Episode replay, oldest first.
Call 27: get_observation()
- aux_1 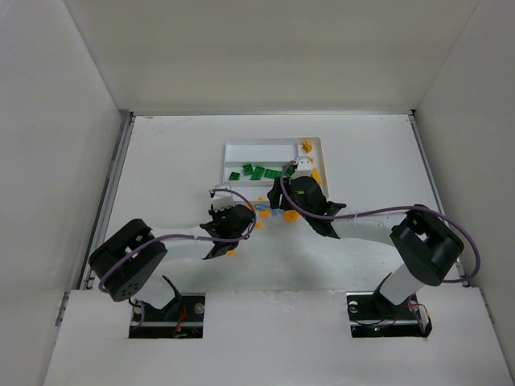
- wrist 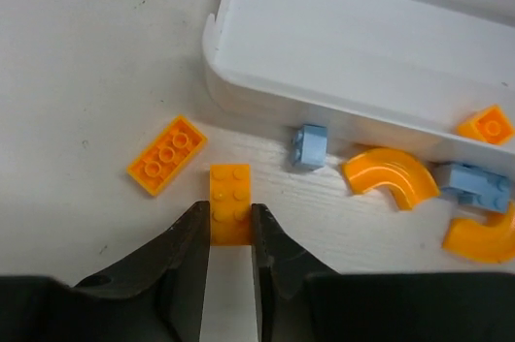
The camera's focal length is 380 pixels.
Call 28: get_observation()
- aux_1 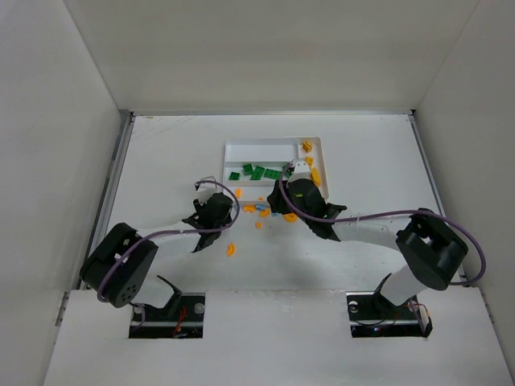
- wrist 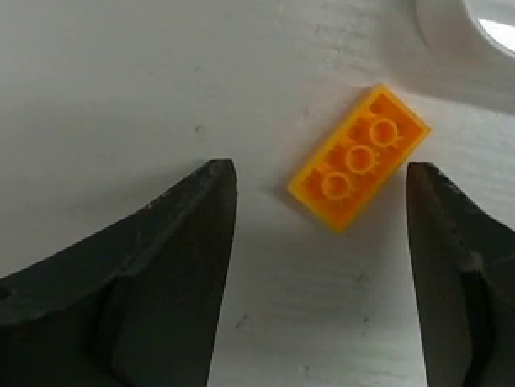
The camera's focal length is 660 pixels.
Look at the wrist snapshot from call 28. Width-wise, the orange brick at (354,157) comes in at 1.7 cm.
